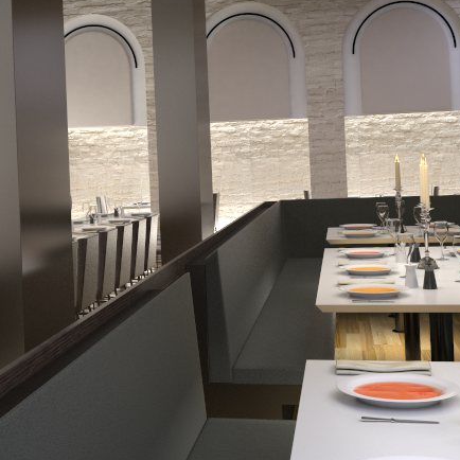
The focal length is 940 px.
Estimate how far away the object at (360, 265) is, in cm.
554.0
